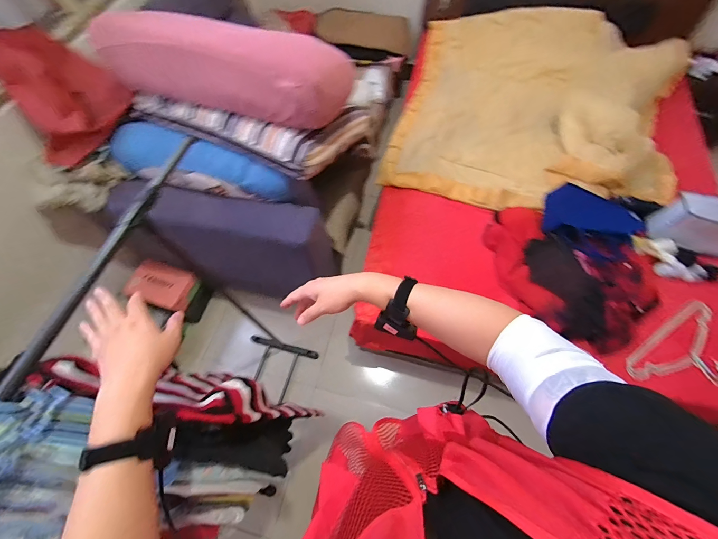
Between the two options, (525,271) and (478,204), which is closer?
(525,271)

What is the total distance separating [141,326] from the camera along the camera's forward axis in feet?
1.391

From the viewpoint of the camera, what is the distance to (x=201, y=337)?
1.586 metres

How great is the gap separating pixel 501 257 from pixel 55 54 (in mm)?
1781

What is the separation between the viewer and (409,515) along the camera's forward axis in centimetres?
31.4

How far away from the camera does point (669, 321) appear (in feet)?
3.820

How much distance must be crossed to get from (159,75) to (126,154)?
0.329m

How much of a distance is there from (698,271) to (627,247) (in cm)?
34.9

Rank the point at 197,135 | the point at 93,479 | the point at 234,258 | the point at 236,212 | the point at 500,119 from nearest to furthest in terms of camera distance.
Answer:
the point at 93,479 < the point at 197,135 < the point at 236,212 < the point at 234,258 < the point at 500,119

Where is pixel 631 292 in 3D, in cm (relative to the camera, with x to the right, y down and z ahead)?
(106.1, 9.0, 118.2)

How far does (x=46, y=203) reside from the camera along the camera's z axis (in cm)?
112.1

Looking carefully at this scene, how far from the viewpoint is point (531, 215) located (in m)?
1.255

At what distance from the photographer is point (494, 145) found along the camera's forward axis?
164.4cm

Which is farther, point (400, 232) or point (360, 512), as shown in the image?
point (400, 232)

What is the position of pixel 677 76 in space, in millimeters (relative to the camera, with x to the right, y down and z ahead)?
(1714, -1037, 1633)

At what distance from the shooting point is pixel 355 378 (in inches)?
61.16

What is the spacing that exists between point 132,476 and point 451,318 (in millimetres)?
422

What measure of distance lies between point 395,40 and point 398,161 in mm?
1188

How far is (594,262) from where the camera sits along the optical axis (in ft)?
3.918

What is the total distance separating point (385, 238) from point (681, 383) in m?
1.225

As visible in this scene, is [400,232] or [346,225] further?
[346,225]

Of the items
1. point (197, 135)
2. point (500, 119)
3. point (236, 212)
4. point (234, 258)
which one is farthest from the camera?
point (500, 119)

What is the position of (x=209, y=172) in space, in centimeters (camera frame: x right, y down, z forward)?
(-50.1, -32.4, 101.4)
